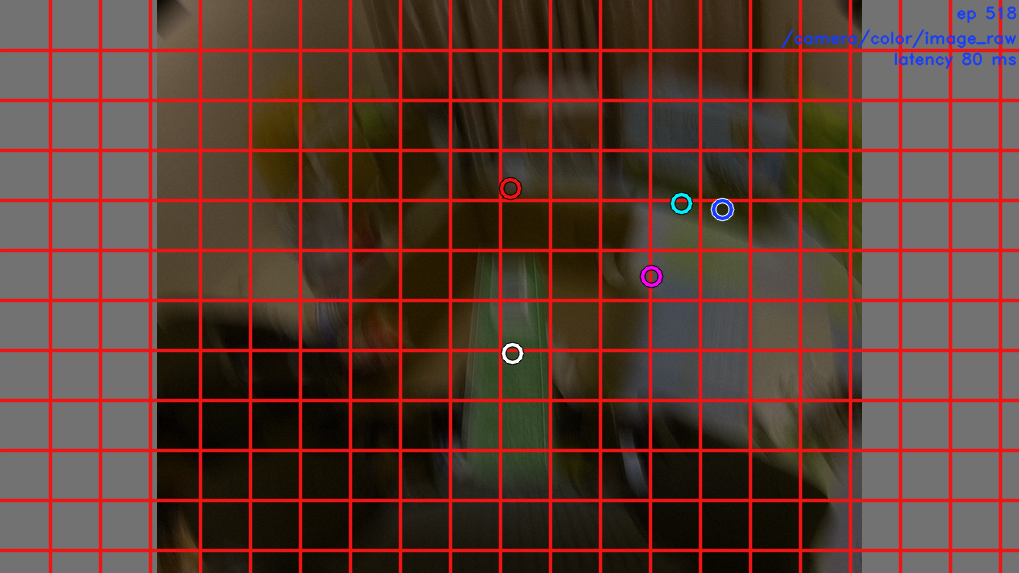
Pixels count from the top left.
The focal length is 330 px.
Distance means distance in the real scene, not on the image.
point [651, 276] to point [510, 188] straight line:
9 inches
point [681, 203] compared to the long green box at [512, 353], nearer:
The long green box at [512, 353]
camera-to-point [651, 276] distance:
17 inches
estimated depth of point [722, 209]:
18 inches
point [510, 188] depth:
15 inches
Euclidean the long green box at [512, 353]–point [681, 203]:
21 inches
